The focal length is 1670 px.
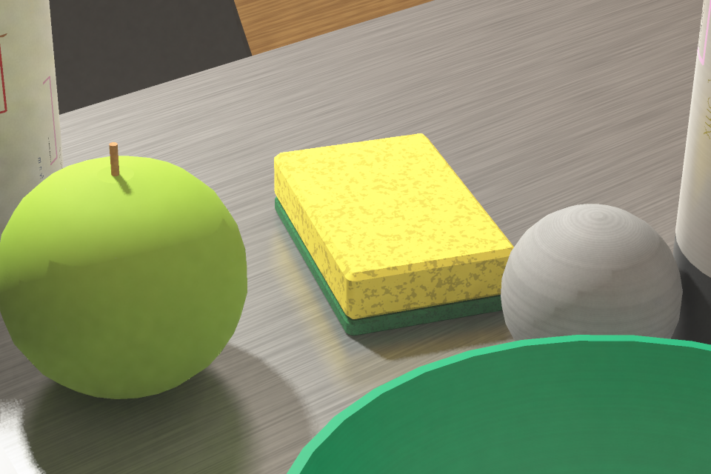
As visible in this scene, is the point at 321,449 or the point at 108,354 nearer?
the point at 321,449

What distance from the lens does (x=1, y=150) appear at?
57.1cm

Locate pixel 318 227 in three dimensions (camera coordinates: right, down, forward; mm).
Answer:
(-13, -3, 575)

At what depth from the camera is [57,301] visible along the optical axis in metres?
0.49

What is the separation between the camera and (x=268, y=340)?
556 mm

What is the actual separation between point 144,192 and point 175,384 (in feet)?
0.20

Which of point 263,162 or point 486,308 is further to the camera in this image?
point 263,162

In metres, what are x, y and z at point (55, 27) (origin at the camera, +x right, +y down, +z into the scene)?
(-0.274, -0.192, 1.528)

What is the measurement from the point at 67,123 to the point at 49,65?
0.376ft

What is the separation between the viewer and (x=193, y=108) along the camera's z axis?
70.7 cm

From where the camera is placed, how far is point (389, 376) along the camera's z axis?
53.8cm

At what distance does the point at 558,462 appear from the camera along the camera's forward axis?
46.4cm

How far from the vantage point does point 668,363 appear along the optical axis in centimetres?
46.5

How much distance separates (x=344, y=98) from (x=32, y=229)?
24.7 cm

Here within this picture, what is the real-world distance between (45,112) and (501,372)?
0.21 metres

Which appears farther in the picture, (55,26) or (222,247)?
(55,26)

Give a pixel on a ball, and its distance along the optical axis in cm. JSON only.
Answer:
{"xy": [591, 277], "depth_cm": 50.2}

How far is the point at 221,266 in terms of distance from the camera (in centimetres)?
50.1
